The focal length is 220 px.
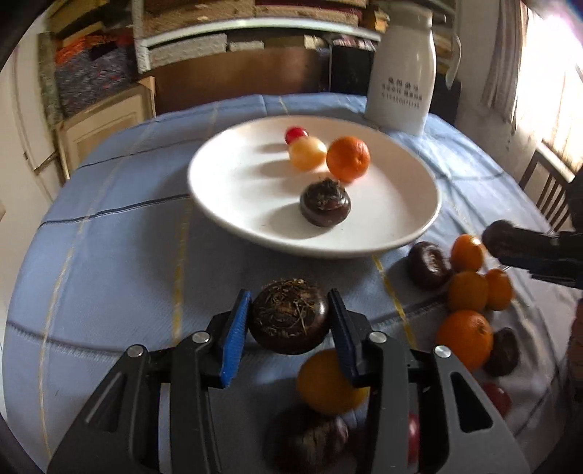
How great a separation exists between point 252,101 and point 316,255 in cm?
49.4

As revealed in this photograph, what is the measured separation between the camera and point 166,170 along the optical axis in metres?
0.263

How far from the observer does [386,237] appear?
0.573 ft

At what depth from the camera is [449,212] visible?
0.724 ft

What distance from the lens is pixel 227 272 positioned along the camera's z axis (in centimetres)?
16.4

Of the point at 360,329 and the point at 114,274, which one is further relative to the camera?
the point at 114,274

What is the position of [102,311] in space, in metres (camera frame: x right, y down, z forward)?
(-0.153, 0.059, 0.131)

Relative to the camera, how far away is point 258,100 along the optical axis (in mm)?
475

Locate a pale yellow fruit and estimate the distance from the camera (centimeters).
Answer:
(307, 154), 22.9 centimeters

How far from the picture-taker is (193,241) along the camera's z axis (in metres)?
0.184

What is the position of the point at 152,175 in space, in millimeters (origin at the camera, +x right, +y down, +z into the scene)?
(-185, -87, 257)

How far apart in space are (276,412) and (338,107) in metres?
0.565

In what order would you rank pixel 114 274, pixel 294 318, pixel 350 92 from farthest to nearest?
1. pixel 350 92
2. pixel 114 274
3. pixel 294 318

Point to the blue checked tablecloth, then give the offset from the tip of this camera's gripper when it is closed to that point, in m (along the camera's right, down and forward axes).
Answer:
(109, 263), offset (-0.169, -0.013, 0.032)

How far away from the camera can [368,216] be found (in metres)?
0.199

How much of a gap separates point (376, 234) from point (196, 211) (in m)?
0.171

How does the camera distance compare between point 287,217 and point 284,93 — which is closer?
point 287,217

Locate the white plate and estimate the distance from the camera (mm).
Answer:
[226, 190], 212 mm

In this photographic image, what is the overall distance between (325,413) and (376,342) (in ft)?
0.156

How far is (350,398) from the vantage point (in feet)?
0.257

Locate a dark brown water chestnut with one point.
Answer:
(290, 321)

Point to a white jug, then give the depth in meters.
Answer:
(401, 84), 0.306 meters
